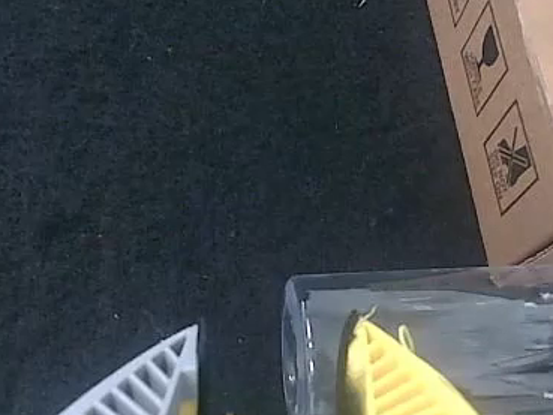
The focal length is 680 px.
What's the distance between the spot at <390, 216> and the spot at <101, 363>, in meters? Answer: 0.097 metres
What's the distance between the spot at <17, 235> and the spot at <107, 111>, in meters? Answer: 0.050 metres
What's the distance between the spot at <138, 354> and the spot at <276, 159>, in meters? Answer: 0.076 metres
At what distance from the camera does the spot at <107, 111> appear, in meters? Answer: 0.225 metres
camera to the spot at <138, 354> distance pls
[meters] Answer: 0.188 metres
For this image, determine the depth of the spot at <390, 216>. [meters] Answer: 0.214 metres
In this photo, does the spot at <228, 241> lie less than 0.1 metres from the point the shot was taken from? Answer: No
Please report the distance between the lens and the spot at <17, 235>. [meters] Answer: 0.203 metres
